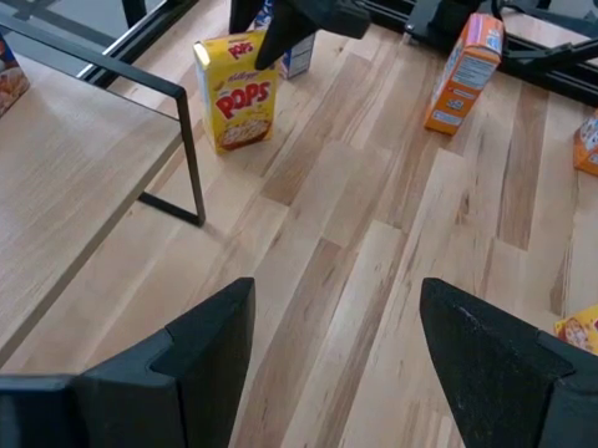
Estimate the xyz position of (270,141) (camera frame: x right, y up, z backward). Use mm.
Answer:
(-34, 101, -494)

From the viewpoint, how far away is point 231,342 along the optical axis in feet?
0.27

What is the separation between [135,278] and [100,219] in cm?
15.0

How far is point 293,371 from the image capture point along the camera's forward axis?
0.36 metres

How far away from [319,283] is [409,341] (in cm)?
10.4

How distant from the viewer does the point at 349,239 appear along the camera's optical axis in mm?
437

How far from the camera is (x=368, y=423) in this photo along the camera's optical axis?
0.35 meters

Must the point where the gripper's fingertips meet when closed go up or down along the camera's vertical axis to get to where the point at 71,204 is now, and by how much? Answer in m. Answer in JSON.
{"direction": "up", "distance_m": 0.032}

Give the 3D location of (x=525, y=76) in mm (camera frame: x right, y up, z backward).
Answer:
(347, 227, -610)

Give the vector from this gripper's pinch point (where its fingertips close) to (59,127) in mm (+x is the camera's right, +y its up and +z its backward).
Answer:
(-180, 87, -175)

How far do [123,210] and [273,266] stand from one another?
0.583 feet

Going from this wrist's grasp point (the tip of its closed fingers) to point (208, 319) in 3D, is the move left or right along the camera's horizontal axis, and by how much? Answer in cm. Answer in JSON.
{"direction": "left", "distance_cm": 3.0}

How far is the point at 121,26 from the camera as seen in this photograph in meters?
1.86

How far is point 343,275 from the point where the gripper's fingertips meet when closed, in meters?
0.31

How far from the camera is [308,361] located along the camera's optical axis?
367 millimetres

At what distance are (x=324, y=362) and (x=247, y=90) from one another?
0.914 ft

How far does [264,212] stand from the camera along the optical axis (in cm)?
44.2

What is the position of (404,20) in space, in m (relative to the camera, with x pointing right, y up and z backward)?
(0.164, 0.317, -0.624)

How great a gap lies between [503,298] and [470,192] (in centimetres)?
13.6

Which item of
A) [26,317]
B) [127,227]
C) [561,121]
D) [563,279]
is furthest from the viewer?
[561,121]

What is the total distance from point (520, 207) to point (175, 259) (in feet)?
1.33

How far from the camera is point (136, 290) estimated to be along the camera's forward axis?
0.38m

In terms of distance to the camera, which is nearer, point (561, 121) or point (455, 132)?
point (455, 132)

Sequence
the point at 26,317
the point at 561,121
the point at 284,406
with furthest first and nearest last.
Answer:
the point at 561,121 → the point at 284,406 → the point at 26,317

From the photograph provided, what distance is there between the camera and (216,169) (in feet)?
1.52

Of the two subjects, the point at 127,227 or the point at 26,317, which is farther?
the point at 127,227

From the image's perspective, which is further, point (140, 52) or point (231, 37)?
point (140, 52)
